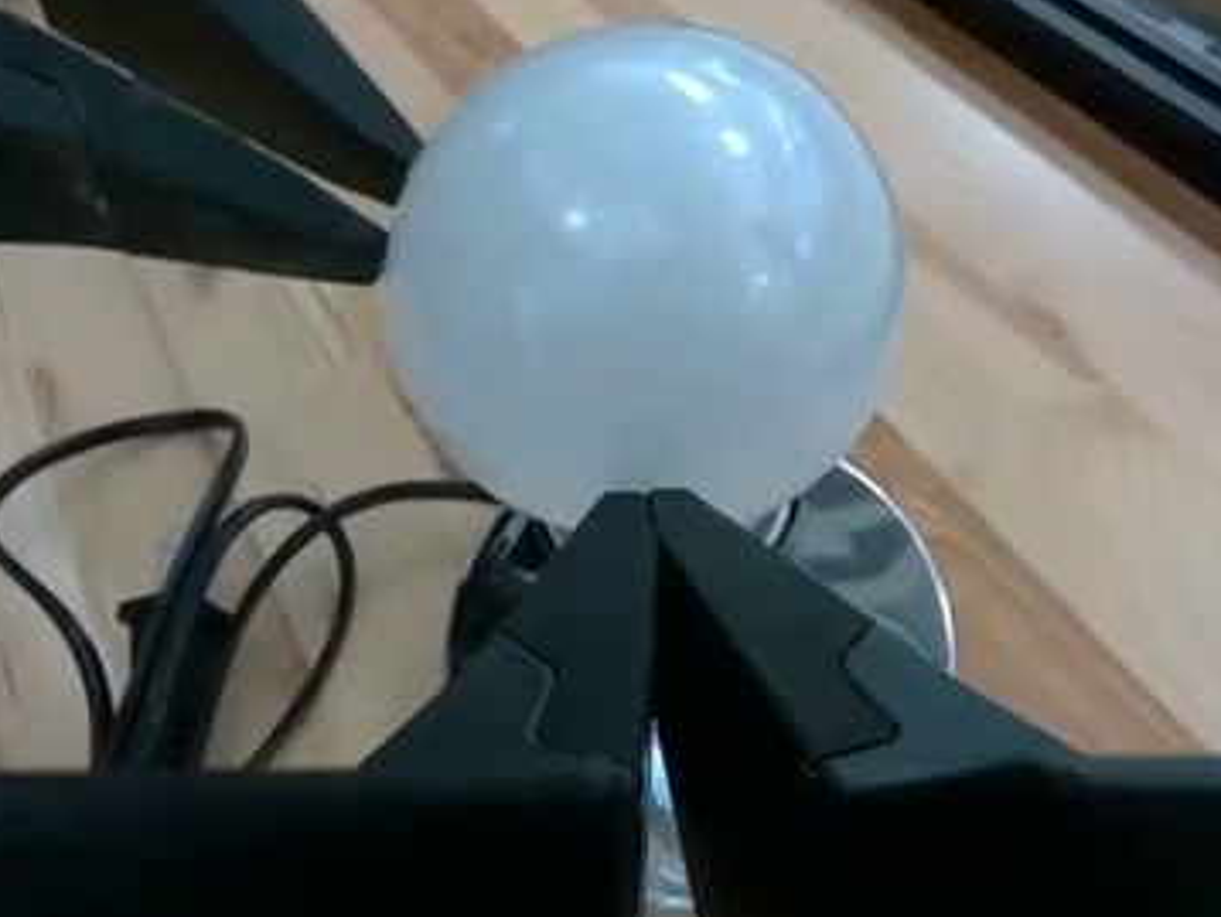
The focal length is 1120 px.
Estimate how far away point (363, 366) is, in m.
0.291
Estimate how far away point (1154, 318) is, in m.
0.258
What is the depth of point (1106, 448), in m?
0.241
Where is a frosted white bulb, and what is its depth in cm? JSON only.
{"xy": [649, 240], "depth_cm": 11.1}
